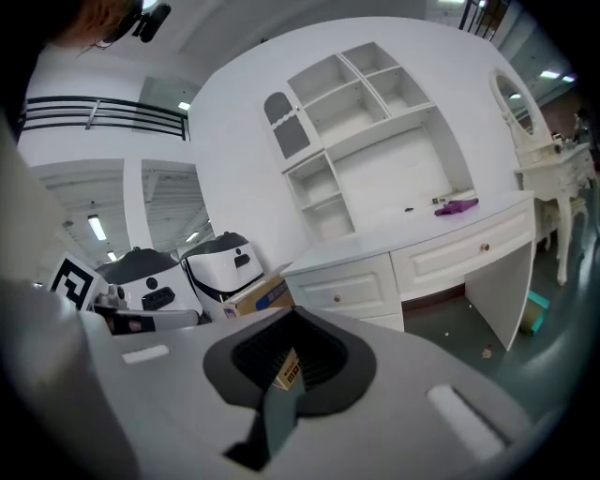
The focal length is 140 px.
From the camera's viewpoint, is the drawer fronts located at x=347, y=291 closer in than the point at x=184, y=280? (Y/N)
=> Y
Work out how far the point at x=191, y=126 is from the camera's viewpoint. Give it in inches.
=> 64.3 inches
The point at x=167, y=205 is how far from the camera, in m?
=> 2.400 meters
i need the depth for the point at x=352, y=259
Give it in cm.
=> 41.2 centimeters
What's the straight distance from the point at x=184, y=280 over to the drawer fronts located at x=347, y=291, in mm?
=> 783 millimeters
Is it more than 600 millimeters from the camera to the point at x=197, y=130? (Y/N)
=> Y
